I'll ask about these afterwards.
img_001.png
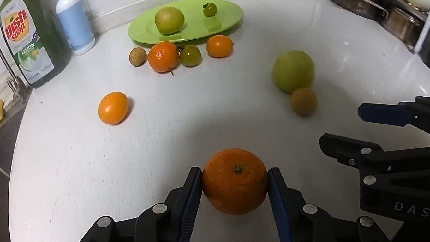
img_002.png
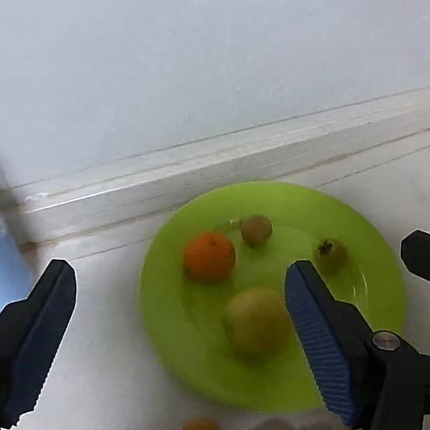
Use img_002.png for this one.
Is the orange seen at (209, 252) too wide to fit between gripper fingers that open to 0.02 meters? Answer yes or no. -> yes
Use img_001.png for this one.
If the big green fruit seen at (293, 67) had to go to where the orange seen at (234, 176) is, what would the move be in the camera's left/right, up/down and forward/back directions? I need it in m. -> left: 0.063 meters, down: 0.087 meters and back: 0.090 meters
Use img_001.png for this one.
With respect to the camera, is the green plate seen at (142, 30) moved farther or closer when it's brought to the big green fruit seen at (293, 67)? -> closer
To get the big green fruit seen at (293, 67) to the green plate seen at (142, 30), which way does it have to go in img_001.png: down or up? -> up
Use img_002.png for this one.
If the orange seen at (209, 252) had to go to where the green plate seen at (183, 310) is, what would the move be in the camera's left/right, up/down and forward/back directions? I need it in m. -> left: 0.021 meters, down: 0.045 meters and back: 0.012 meters
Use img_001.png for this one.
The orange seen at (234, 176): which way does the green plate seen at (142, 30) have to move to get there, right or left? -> right
